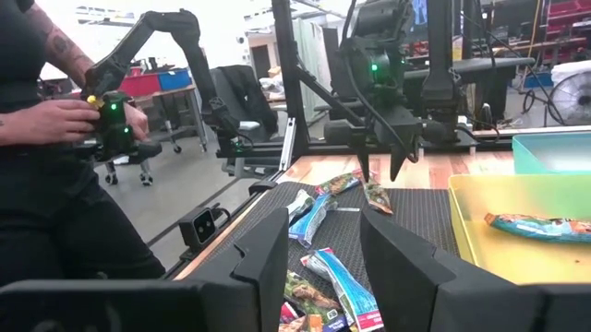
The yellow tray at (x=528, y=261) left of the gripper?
No
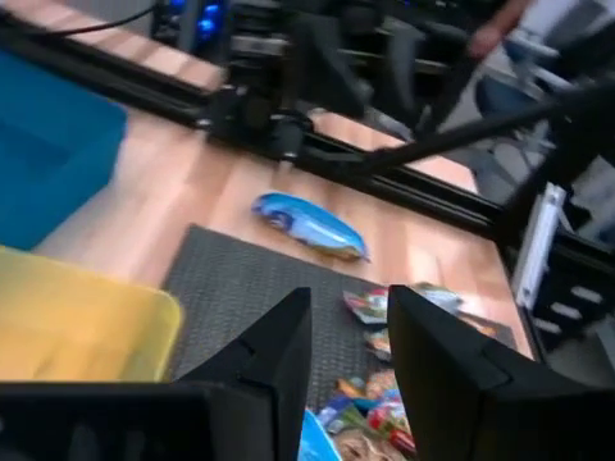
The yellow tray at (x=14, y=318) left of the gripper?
Yes
